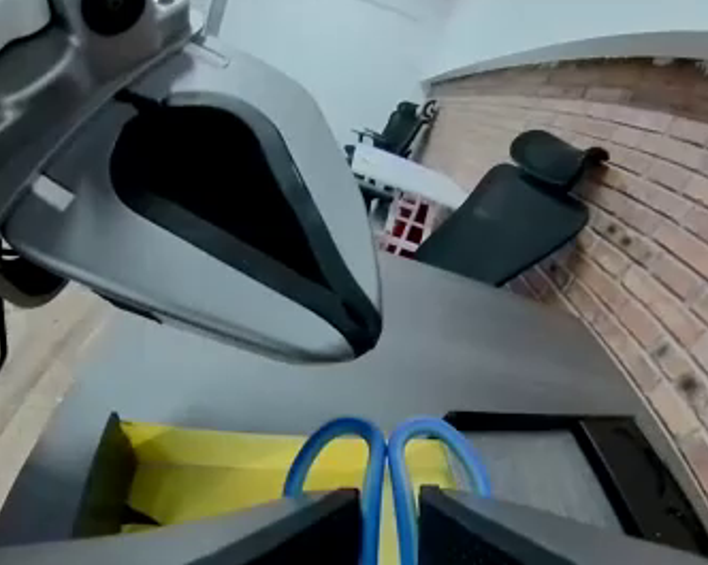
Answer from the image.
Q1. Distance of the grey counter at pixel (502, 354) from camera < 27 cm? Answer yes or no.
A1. No.

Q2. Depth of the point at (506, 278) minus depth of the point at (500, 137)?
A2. Approximately -56.9 cm.

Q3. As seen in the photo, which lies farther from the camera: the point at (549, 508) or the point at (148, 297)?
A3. The point at (549, 508).

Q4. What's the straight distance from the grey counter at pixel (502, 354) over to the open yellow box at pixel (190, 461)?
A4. Approximately 37.7 cm.

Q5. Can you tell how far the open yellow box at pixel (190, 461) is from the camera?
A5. Approximately 17.7 cm.

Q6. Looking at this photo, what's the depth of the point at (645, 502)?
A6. Approximately 15.3 cm.

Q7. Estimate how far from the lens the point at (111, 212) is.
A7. Approximately 6.8 cm.

